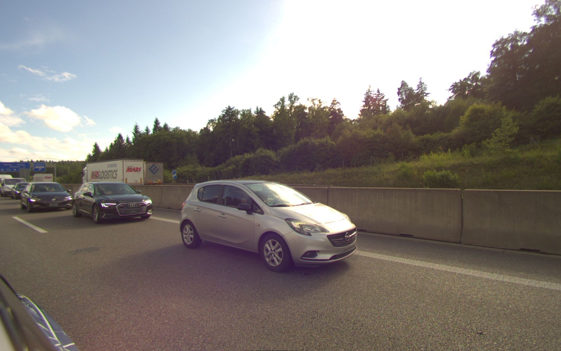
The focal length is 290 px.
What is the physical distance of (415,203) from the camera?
7.14 metres

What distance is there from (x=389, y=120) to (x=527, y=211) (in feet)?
175

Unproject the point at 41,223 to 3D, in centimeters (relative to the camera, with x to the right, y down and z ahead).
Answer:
(-875, 177, 1088)

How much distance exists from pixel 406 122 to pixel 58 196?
5525 cm

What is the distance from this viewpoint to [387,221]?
7.61 metres

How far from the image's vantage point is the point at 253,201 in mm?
5043

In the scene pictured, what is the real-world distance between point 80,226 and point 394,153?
37.1 meters

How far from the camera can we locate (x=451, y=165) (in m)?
27.0

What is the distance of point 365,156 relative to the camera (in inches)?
1549

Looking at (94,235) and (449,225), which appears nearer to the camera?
(449,225)

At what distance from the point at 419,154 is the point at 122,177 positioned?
3686 centimetres

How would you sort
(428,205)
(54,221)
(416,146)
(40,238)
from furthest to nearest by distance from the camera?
(416,146), (54,221), (40,238), (428,205)

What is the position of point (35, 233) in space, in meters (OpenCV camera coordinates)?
(-7.09, 1.70, 8.60)

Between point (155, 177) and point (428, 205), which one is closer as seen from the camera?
point (428, 205)

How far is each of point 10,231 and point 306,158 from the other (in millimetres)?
37676

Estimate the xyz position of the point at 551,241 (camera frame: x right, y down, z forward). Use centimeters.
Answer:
(516, 122, 546)

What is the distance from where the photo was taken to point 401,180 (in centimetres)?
2776

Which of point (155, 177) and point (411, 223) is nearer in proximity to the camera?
point (411, 223)

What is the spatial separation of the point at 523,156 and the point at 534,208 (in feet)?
78.6

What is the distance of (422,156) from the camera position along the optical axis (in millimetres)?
31023

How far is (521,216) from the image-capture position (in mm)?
5827

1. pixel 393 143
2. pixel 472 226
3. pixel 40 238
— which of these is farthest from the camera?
pixel 393 143

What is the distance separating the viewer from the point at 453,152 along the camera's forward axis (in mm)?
33520
